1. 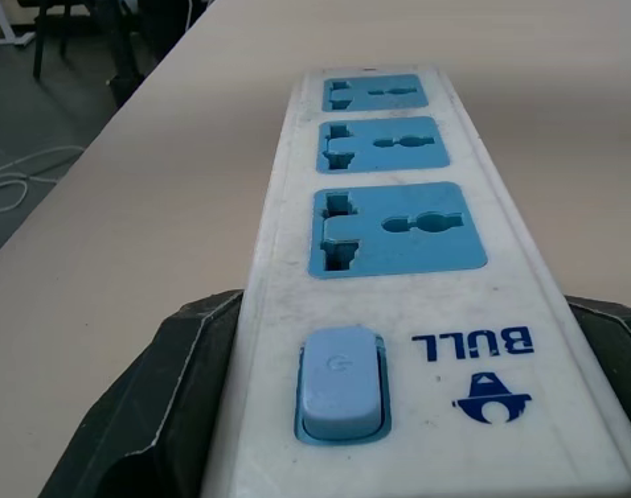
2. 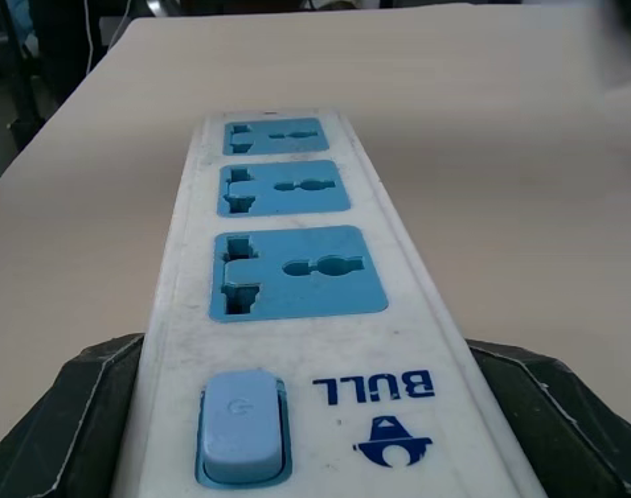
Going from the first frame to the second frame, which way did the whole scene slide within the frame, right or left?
Left

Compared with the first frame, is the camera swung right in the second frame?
Yes

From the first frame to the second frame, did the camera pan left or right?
Right

